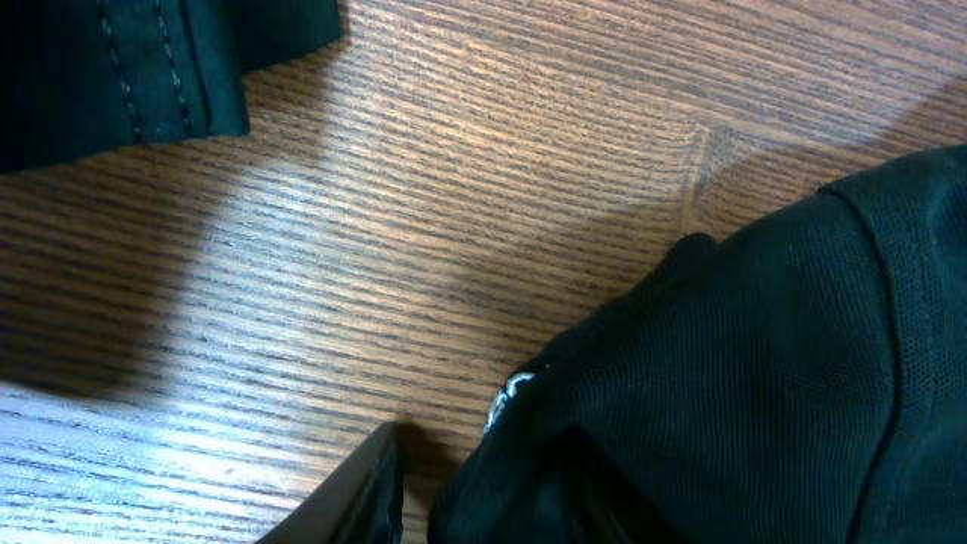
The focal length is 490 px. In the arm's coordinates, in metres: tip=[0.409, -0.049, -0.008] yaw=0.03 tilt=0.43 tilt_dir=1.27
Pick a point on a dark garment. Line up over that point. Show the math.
Dark garment: pixel (126, 68)
Spot straight below the gripper: (477, 441)
Error right in the picture ≈ -0.050 m
Error up in the picture ≈ 0.062 m
Picture right, in the arm's axes = (cos(yaw), sin(yaw)) = (cos(0.03), sin(0.03)) = (1.000, 0.030)
Picture up, in the arm's axes = (-sin(yaw), cos(yaw)) = (-0.030, 1.000)
Move = error right · picture right + error up · picture up = -0.050 · (1.000, 0.030) + 0.062 · (-0.030, 1.000) = (-0.052, 0.060) m
Goal = tip + move = (0.409, -0.049) + (-0.052, 0.060) = (0.357, 0.011) m
Length of the move = √((-0.052)² + 0.060²) = 0.079 m
Lined up before the move (within 0.02 m)? 0.079 ≥ 0.02, so no
